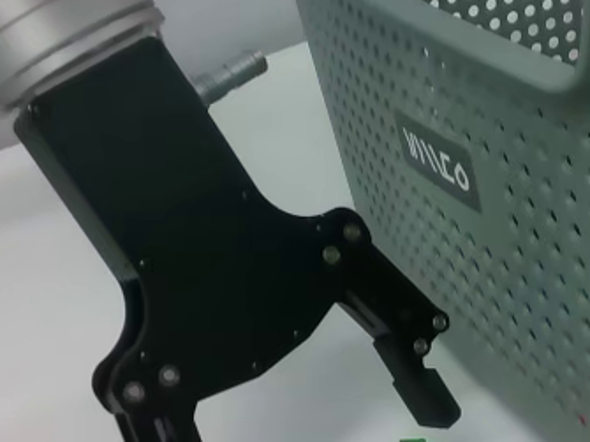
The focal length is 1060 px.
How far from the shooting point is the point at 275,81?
0.693 meters

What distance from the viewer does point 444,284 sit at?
37.5 centimetres

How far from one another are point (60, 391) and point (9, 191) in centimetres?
21.7

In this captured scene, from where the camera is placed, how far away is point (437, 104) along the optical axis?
31.4 cm

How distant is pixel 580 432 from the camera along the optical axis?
1.044ft

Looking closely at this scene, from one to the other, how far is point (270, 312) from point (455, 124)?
0.076 m

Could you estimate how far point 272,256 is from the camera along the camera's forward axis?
0.300m

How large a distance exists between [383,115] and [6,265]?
0.274m

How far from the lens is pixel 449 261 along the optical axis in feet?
1.185

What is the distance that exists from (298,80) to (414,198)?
0.329 meters

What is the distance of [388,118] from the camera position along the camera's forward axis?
36.5 centimetres

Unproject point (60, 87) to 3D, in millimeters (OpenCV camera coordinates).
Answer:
(-58, -33, 273)

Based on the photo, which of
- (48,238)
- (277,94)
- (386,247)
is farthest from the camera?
(277,94)

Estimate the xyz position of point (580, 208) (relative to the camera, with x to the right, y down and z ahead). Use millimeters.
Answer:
(71, -3, 259)

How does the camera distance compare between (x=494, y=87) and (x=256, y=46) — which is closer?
(x=494, y=87)

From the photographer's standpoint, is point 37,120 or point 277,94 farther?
point 277,94

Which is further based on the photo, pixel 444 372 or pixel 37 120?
pixel 444 372

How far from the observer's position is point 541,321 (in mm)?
309

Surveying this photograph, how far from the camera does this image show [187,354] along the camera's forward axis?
0.290m

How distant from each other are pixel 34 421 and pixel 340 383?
127 mm

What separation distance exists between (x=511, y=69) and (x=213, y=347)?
0.363 ft

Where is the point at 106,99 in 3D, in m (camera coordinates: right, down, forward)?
(-0.048, -0.031, 0.277)

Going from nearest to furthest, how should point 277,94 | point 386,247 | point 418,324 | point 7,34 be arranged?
point 7,34, point 418,324, point 386,247, point 277,94
